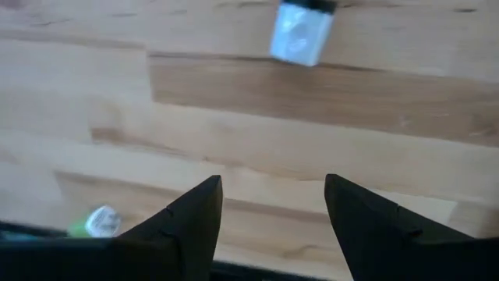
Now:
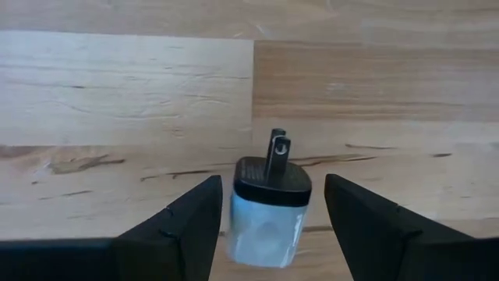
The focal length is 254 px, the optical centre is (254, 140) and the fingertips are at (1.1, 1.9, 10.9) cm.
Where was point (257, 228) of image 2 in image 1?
[292, 28]
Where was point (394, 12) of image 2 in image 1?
out of view
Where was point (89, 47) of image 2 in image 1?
out of view
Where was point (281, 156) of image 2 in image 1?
out of view
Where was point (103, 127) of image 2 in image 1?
out of view
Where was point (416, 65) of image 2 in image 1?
out of view
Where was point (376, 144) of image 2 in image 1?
out of view
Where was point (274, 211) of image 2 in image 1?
[306, 14]
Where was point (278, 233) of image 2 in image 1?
[307, 35]
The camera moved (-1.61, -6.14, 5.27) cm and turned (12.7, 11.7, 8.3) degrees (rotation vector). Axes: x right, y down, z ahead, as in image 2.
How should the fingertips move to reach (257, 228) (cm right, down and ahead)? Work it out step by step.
Same point in image 1: (292, 28)
Lens distortion: small
Corrected for the turn = (292, 28) rotated by (-12.7, -11.7, -8.3) degrees = (228, 90)
Shift in y = 90 - 228 = -138 px
Pixels from centre = 90 - 140 = -50 px
Depth = (focal length · move down - pixels from centre · move ahead) / shift = (254 · (-6.14) - (-50) · 5.27) / (-138) = (-1559.56 - (-263.5)) / (-138) = -1296.06 / (-138) = 9.4 cm
Right of the camera = (x - centre x) · depth / focal length = (257 - 254) · 9.4 / 254 = 0.1 cm
Down from the camera = (y - centre y) · depth / focal length = (228 - 140) · 9.4 / 254 = 3.3 cm
Offset = (right, down, depth) - fingertips = (0.1, 3.3, 9.4) - (1.1, 1.9, 10.9) = (-1.0, 1.4, -1.5) cm
Between the fingers? yes
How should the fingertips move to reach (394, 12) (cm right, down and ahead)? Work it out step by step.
Same point in image 1: out of view, so can't triangulate
Depth ≈ 10.5 cm
Right of the camera = (x - centre x) · depth / focal length = (394 - 254) · 10.5 / 254 = 5.8 cm
Down from the camera = (y - centre y) · depth / focal length = (12 - 140) · 10.5 / 254 = -5.3 cm
Offset = (right, down, depth) - fingertips = (5.8, -5.3, 10.5) - (1.1, 1.9, 10.9) = (4.7, -7.2, -0.4) cm
Between the fingers? no
